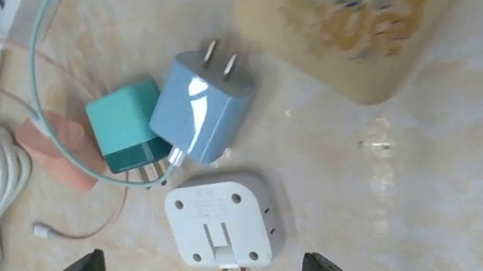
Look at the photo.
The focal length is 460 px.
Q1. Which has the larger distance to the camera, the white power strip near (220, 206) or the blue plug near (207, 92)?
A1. white power strip

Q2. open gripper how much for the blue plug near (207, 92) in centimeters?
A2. 4

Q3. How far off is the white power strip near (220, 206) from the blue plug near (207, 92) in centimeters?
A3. 7

